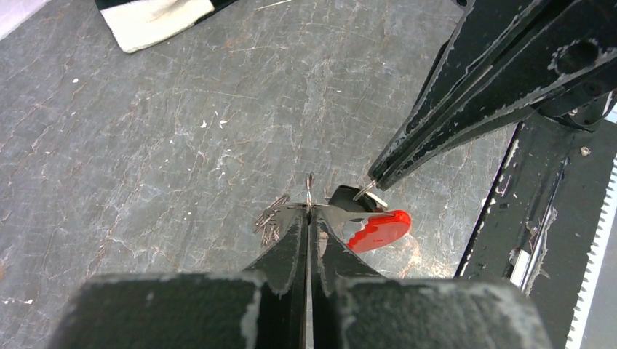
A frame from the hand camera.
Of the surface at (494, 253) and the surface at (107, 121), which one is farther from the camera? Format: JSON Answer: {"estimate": "surface at (107, 121)"}
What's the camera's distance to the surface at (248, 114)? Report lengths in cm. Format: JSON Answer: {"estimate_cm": 41.2}
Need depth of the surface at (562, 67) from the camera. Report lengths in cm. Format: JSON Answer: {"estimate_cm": 8.7}
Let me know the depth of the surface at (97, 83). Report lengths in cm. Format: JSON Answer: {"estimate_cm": 43.2}
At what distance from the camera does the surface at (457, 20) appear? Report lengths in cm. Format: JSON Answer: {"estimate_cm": 46.9}
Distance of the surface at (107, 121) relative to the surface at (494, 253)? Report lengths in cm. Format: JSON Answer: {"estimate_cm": 50.0}
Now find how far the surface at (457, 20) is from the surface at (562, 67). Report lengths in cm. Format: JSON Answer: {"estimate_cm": 45.7}
